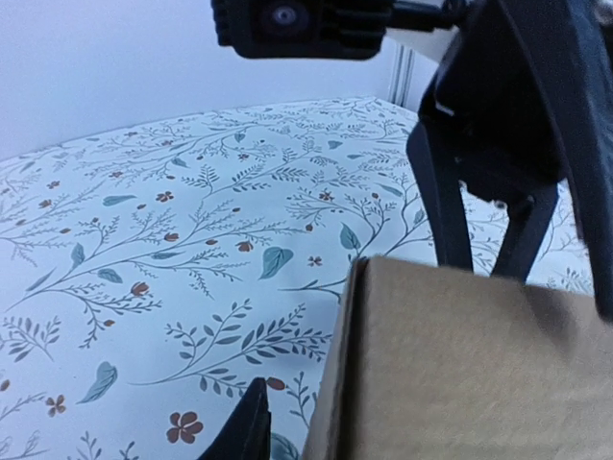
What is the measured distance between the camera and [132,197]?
26.4 cm

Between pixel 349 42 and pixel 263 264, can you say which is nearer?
pixel 349 42

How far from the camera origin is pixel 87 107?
36.4cm

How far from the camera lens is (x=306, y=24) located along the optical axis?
0.279 ft

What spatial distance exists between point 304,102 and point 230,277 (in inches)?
17.39

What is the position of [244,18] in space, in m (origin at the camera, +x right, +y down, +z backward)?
(-0.018, -0.062, -0.081)

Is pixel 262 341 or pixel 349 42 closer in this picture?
pixel 349 42

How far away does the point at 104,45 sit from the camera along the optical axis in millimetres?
332

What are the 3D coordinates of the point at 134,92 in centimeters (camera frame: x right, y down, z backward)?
(-24.4, -19.5, -39.5)

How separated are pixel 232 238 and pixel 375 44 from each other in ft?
0.563

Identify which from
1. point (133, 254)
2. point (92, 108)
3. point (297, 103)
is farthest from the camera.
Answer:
point (297, 103)

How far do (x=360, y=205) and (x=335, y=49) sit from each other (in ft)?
0.643

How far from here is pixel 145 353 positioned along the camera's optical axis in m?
0.147

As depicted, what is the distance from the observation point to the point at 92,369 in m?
0.133

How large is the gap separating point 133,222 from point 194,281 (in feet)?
0.290

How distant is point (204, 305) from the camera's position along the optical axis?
17.9cm

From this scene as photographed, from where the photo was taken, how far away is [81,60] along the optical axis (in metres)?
0.324

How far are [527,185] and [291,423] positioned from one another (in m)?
0.140

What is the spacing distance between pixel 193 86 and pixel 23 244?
34.0 cm

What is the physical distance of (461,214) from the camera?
3.89 inches

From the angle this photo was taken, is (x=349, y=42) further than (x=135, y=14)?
No

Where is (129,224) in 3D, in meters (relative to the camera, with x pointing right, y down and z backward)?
(-0.139, -0.004, -0.232)

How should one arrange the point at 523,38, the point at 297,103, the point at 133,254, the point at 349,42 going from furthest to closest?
the point at 297,103, the point at 133,254, the point at 349,42, the point at 523,38
